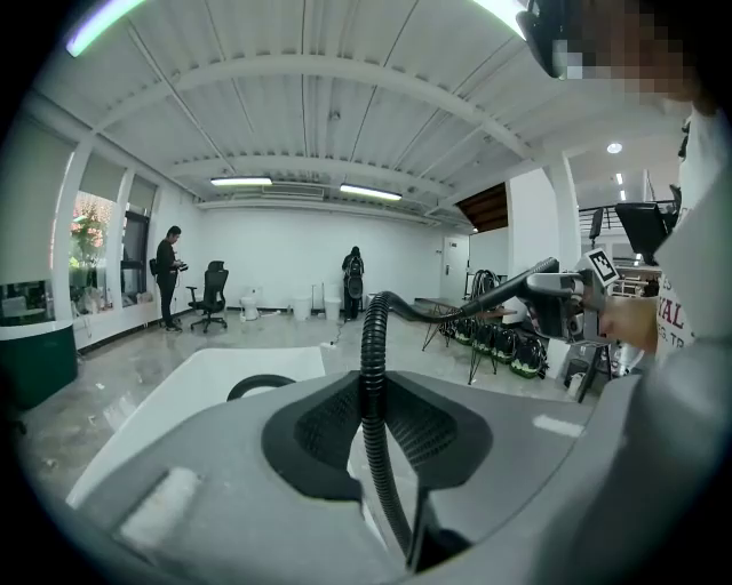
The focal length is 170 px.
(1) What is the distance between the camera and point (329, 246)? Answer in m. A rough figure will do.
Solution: 4.0
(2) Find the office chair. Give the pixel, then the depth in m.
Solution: (211, 301), 2.2 m
